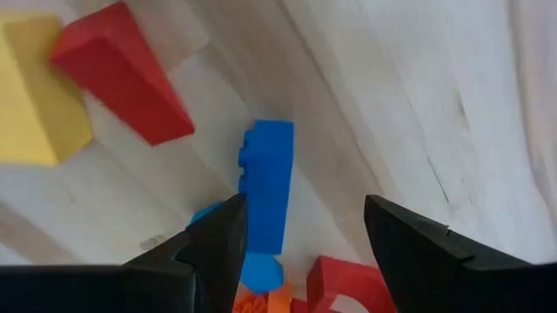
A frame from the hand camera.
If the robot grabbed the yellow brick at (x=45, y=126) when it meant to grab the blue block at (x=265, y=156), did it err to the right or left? Left
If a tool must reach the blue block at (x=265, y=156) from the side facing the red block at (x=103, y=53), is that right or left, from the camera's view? Left
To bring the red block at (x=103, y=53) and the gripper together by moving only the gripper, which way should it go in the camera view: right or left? Left
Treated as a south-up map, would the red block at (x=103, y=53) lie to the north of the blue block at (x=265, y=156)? No
